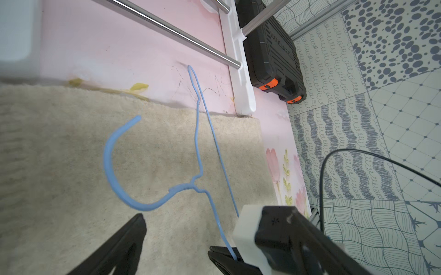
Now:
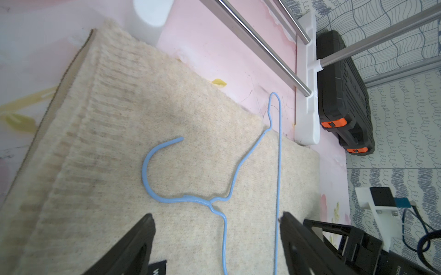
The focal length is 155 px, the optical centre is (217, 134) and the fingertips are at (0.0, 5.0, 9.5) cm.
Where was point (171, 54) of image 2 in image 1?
[64, 77]
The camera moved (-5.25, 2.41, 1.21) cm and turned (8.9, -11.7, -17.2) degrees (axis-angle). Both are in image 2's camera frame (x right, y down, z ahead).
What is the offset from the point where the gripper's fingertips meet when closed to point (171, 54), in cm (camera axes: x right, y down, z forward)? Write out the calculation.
In image 1: (64, 77)
Lens distortion: small
Without the rotation = (64, 77) rotated by (-8.9, 11.7, 17.2) degrees = (137, 79)
Shift in x = 137 − 171 = -34 px
Pixels from centre = 137 − 217 = -80 px
Depth = (focal length × move right − pixels from centre × move ahead) / shift = (155 × (-5.25) − (-80) × 1.21) / (-34) = (-813.75 − (-96.8)) / (-34) = -716.95 / (-34) = 21.1 cm
Right of the camera ≈ -6.3 cm
Down from the camera ≈ -10.2 cm
Offset = (right, down, depth) − fingertips = (-6.3, -10.2, 21.1) − (0.0, 5.0, 9.5) = (-6.3, -15.2, 11.6) cm
Is that point where the fingertips would close? no
